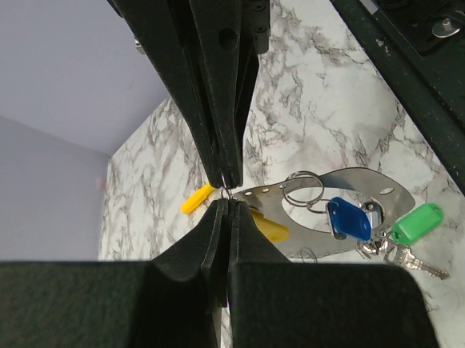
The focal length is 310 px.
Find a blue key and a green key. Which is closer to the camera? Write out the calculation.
Blue key: at (350, 221), depth ≈ 19.2 cm
Green key: at (426, 218), depth ≈ 27.5 cm
Depths: 19.2 < 27.5
Closer: blue key
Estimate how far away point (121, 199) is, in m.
0.753
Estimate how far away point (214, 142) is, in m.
0.156
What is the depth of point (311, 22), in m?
0.482
